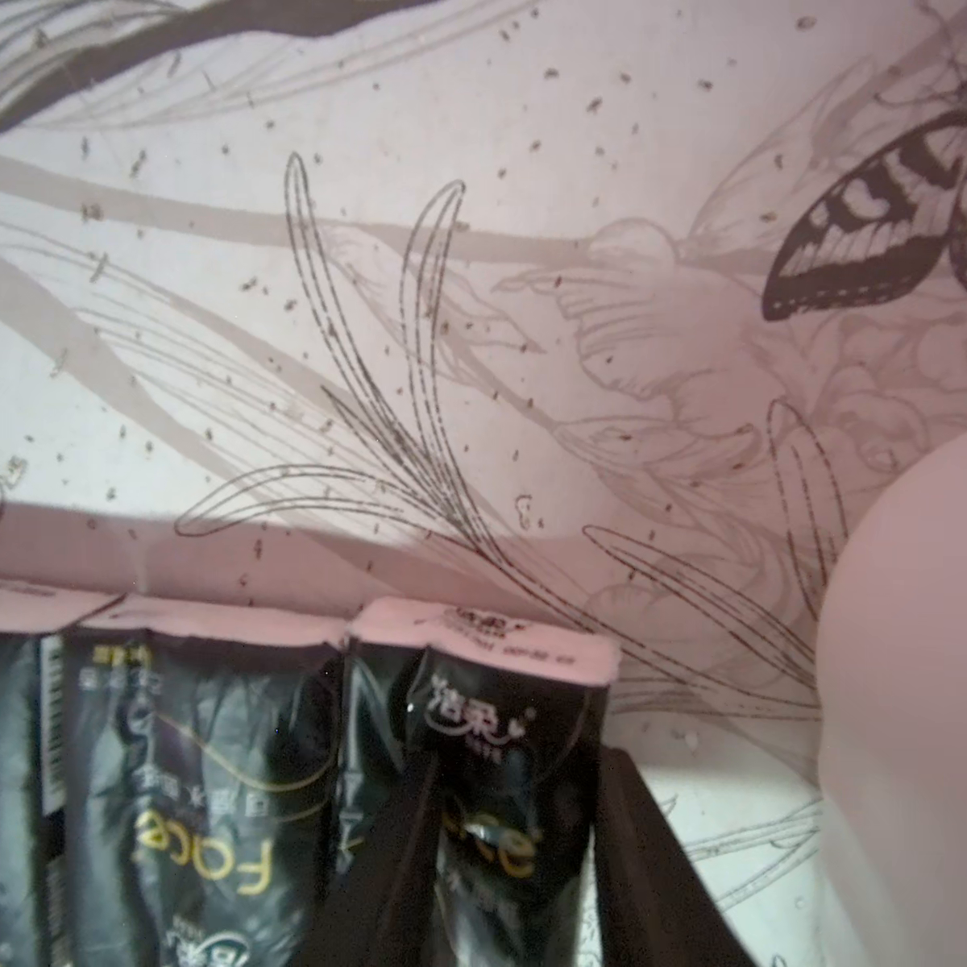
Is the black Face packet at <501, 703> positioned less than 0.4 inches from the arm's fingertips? no
